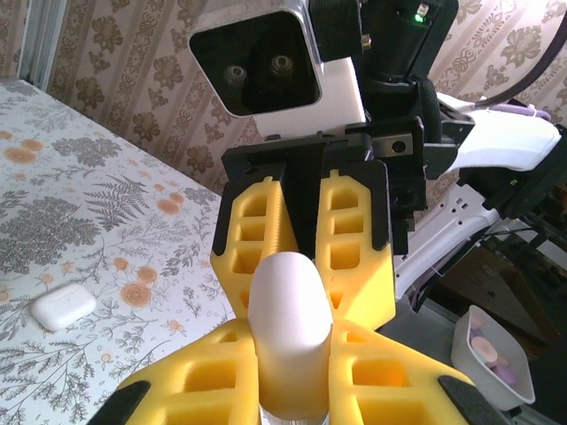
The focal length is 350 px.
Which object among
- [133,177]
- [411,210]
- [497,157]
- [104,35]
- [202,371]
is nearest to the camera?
[202,371]

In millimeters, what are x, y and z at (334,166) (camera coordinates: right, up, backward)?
(19, 19, -141)

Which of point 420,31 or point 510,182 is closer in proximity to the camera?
point 420,31

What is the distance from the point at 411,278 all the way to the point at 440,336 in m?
0.443

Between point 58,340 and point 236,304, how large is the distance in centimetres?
35.5

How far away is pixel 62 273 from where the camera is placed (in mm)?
430

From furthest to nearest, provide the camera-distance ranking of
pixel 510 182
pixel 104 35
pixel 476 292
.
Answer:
pixel 476 292
pixel 104 35
pixel 510 182

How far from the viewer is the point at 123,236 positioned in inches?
20.81

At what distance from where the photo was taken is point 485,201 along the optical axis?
434 mm

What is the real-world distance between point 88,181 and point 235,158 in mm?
521

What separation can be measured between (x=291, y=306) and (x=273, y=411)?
0.026 metres

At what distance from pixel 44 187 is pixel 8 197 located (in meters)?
0.054

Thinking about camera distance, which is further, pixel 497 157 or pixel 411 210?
pixel 497 157

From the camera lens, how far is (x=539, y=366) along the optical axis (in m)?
0.766

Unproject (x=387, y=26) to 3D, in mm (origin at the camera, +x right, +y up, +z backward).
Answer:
(54, 100, -183)

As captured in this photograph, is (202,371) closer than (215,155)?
Yes

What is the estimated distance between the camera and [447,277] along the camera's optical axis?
100.9cm

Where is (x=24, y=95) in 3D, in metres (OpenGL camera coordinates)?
(-0.512, 0.230, -0.667)

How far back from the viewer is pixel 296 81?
0.426 feet

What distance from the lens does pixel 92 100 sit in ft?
2.554

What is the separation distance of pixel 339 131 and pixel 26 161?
0.576 m

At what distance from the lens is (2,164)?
508 mm

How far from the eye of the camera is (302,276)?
8.8 centimetres
